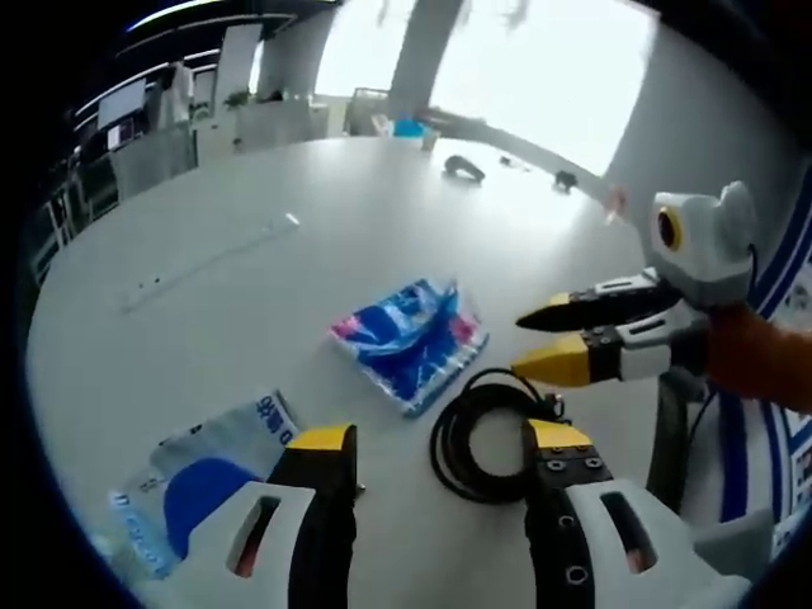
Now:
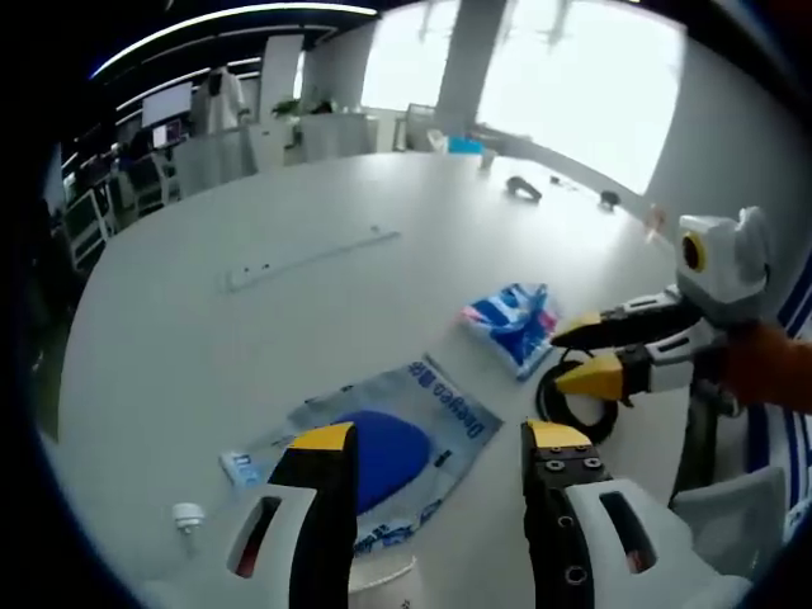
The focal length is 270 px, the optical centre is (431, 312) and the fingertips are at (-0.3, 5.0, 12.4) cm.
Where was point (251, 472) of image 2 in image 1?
[130, 513]
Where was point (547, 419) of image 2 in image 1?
[441, 467]
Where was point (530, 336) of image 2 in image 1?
[432, 353]
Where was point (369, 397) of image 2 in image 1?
[218, 441]
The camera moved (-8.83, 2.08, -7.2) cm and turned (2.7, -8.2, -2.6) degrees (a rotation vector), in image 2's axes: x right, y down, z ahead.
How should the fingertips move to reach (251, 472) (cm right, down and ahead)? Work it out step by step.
In image 1: (130, 513)
Lens distortion: too large to triangulate
Depth by eye ~ 14.3 cm
Right of the camera ~ -13.6 cm
Down from the camera ~ 12.1 cm
Offset = (right, down, depth) - fingertips = (-13.6, 12.1, 14.3) - (-0.3, 5.0, 12.4) = (-13.3, 7.1, 1.9) cm
Between the fingers? no
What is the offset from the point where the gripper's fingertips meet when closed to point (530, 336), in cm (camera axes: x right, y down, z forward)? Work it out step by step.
In image 1: (432, 353)
Lens distortion: too large to triangulate
Depth by eye ~ 31.6 cm
Right of the camera ~ 12.3 cm
Down from the camera ~ 3.0 cm
Offset = (right, down, depth) - fingertips = (12.3, 3.0, 31.6) - (-0.3, 5.0, 12.4) = (12.6, -2.0, 19.2) cm
Between the fingers? no
